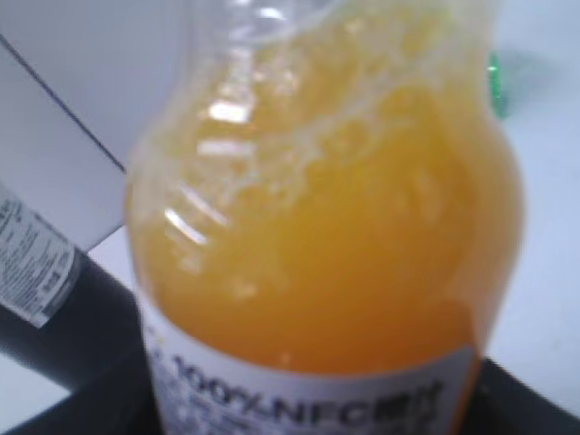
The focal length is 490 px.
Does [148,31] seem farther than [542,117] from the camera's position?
Yes

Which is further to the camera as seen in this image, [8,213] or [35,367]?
[35,367]

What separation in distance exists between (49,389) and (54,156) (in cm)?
17.0

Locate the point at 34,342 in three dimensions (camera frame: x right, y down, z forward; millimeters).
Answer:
(-121, 60, 237)

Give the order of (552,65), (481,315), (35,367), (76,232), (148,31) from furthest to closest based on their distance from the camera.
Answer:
1. (76,232)
2. (148,31)
3. (552,65)
4. (35,367)
5. (481,315)

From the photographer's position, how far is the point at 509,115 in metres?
0.283

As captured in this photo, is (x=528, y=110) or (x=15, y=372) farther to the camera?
(x=15, y=372)

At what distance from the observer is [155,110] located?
388 millimetres

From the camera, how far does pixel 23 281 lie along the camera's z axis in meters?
0.224

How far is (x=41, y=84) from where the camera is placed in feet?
1.140

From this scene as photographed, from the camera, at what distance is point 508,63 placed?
315mm

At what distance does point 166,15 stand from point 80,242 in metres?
0.197

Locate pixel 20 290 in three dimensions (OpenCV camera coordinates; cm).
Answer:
(-12.1, 3.3, 22.4)

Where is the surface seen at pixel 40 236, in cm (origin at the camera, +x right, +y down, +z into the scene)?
(-11.7, 0.9, 23.4)

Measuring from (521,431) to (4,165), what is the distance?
15.14 inches

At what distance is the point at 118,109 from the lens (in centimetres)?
37.6

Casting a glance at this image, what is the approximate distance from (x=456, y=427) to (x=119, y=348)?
8.87 inches

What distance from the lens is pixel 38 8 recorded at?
0.325m

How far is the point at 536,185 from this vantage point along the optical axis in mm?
238

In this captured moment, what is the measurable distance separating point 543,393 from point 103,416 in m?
0.157

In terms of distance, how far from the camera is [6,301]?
0.222 metres

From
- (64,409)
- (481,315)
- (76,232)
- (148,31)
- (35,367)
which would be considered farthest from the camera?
(76,232)

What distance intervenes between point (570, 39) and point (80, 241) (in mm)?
390
